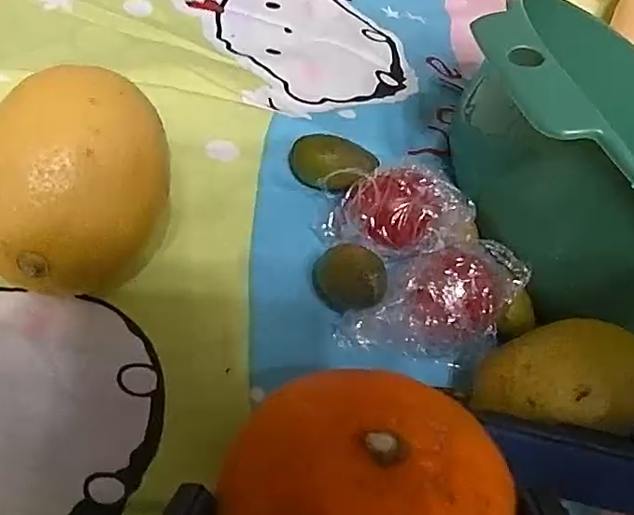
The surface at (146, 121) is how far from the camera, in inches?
That's 5.1 inches.
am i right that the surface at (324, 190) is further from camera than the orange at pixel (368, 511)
yes
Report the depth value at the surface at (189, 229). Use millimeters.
That's 168 millimeters.
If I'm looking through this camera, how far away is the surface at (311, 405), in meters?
About 0.106 meters.
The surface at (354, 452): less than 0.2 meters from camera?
yes
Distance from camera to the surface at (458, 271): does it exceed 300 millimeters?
no
